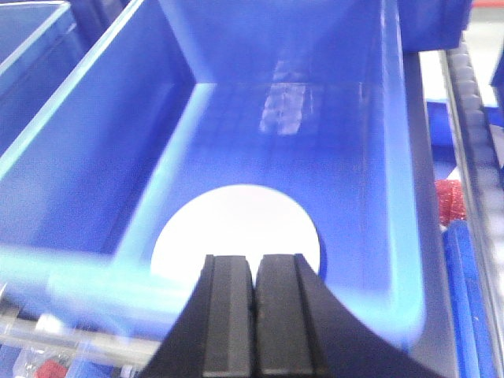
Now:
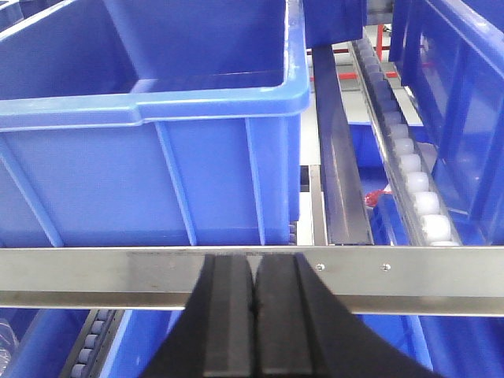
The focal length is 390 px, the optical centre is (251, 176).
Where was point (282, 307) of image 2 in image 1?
on the gripper
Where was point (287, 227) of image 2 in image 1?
hidden
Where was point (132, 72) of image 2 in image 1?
[190, 76]
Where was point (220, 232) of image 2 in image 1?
hidden
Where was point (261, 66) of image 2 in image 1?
[333, 79]
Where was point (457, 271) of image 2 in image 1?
out of view
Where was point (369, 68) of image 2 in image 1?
[464, 87]
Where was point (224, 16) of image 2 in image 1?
[296, 26]
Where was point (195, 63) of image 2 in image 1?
[259, 71]
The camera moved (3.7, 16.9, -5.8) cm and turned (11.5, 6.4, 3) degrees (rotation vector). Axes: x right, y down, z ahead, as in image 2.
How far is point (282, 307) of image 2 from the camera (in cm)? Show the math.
Match in image 1: it moves with the camera, so can't triangulate
Depth ≈ 9.0 cm
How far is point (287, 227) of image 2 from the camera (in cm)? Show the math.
Match in image 1: hidden, so can't triangulate
Depth ≈ 35.6 cm
